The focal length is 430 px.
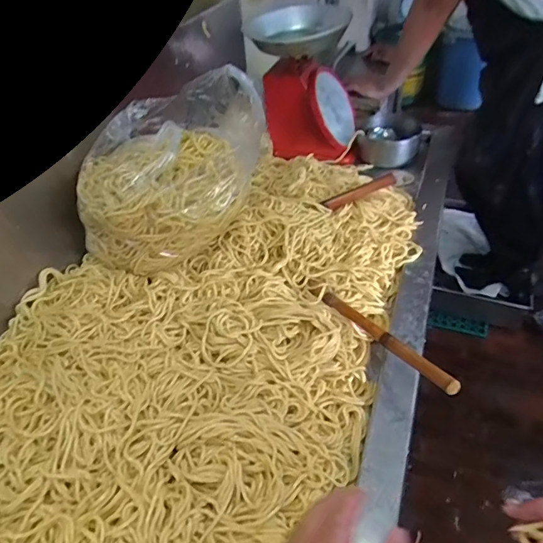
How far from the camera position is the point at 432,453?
4.330 feet

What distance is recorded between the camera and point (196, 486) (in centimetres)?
47.4

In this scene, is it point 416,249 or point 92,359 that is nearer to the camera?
point 92,359

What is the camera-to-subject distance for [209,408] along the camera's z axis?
0.566 metres

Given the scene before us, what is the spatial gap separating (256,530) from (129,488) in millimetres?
147

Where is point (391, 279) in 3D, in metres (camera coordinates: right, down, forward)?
(0.213, 0.014, 0.763)

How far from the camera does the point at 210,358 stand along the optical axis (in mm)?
628

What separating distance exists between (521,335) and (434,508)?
2.439 ft

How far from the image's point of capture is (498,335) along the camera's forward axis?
1.611m

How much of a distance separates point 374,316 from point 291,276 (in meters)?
0.160

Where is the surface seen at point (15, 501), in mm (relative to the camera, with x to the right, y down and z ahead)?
(-285, 256, 476)

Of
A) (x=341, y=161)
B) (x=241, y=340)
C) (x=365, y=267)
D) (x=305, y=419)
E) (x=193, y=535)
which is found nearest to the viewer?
(x=193, y=535)

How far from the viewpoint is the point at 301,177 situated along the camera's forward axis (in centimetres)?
92.3

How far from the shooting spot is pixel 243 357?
1.997ft

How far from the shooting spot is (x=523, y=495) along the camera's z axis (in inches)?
49.06

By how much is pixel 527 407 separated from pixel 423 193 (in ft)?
2.842

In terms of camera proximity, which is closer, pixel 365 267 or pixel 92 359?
pixel 92 359

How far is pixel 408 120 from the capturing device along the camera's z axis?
3.996ft

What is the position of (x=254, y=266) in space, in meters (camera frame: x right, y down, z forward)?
(-0.030, -0.008, 0.765)

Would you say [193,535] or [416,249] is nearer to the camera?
[193,535]

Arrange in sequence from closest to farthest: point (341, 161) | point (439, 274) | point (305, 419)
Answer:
point (305, 419), point (341, 161), point (439, 274)

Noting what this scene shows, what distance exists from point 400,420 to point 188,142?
0.554m

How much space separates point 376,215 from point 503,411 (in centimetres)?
94.4
